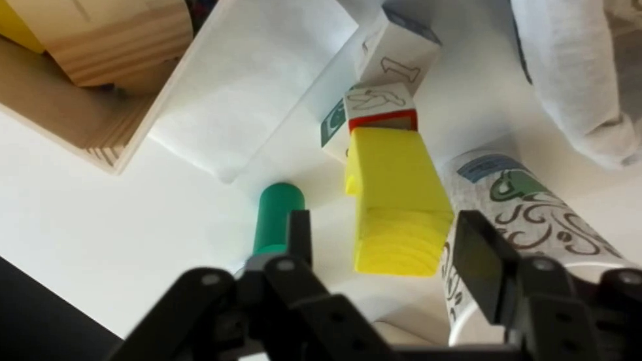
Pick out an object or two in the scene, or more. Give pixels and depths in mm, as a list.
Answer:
- white picture cube (380,105): 212 mm
- yellow block (399,178): 176 mm

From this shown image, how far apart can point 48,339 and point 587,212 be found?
748 mm

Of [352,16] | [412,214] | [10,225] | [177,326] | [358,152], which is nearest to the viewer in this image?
[177,326]

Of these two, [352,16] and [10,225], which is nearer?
[352,16]

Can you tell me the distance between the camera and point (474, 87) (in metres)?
0.265

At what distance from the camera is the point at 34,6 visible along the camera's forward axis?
202mm

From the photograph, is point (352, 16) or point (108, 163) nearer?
point (108, 163)

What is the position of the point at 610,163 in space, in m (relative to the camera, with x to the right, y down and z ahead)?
(0.112, -0.007, 0.193)

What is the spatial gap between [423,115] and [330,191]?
0.236ft

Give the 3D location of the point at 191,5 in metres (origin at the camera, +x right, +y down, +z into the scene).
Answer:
(-0.063, -0.085, 0.233)

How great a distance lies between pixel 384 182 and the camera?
0.174 m

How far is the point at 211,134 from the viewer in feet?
0.899

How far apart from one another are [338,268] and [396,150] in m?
0.159

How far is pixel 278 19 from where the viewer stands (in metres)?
0.241

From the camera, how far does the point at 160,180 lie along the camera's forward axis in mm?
291

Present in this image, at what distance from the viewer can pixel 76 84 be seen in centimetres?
23.7

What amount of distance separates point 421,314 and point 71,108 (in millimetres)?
273

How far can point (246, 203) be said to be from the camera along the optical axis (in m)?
0.302
